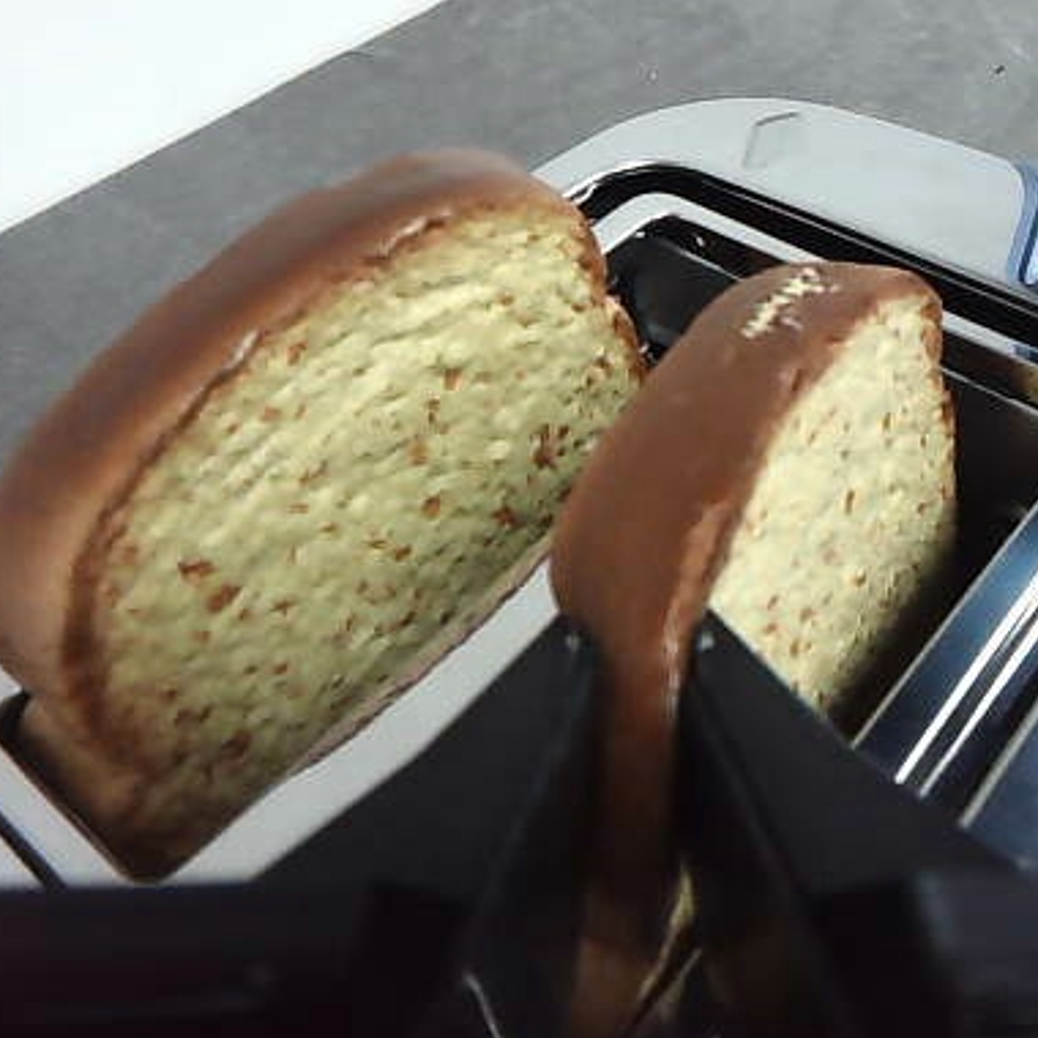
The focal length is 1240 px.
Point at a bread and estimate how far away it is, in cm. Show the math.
Location: (277, 501)
Opposite edges: (25, 719), (586, 228)
Size in pixels = sqrt((586 - 25)^2 + (719 - 228)^2) = 746 px
Real size: about 10.4 cm
Distance from the camera = focal length * real size / size in pixels = 1240 * 10.4 / 746 = 17.3 cm
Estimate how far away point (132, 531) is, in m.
0.150
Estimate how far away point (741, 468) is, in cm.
12.0
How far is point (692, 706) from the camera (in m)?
0.110
